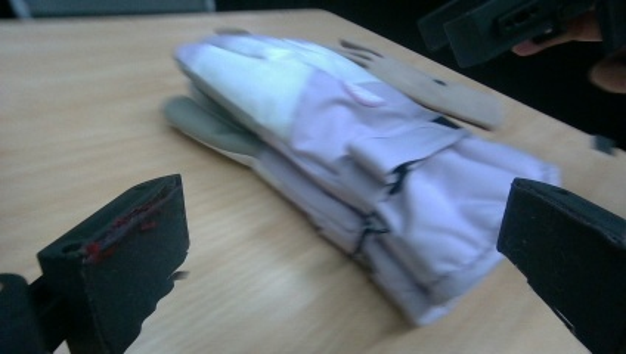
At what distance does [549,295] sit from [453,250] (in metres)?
0.070

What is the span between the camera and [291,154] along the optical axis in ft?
0.629

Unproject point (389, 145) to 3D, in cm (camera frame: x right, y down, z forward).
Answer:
(4.0, -1.7, 16.9)

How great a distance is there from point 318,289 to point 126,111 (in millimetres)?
216

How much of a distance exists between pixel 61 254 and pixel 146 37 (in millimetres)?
412

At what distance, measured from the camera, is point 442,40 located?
0.230 m

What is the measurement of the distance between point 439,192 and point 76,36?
1.369ft

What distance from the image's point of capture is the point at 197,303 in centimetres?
15.5

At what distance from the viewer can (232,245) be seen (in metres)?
0.183

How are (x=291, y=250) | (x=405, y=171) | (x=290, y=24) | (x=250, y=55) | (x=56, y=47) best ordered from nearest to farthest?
(x=405, y=171)
(x=291, y=250)
(x=250, y=55)
(x=56, y=47)
(x=290, y=24)

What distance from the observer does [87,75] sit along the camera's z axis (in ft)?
0.969

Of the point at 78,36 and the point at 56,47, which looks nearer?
the point at 56,47

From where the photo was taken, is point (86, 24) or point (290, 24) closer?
point (86, 24)

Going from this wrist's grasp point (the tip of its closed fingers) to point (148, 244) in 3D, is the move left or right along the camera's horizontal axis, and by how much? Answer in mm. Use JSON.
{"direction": "left", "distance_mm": 45}

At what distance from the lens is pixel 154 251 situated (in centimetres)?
7.0

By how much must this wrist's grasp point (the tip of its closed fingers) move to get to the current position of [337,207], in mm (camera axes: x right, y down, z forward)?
(5, 10, 74)

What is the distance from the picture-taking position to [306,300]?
166 mm

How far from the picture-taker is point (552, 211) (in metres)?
0.072

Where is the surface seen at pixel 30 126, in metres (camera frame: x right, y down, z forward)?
(-0.205, -0.037, 0.230)

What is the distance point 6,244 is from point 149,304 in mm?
150

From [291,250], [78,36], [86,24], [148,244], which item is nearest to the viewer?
[148,244]

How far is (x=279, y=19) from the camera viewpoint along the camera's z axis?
52.9 cm

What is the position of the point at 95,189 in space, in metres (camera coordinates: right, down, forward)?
(-0.135, 0.007, 0.197)

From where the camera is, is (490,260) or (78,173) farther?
(78,173)

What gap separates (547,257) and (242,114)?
17.1 centimetres

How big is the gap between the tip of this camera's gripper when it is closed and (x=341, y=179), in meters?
0.063

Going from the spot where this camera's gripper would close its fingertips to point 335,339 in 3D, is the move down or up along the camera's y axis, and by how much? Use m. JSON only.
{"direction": "down", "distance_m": 0.070}
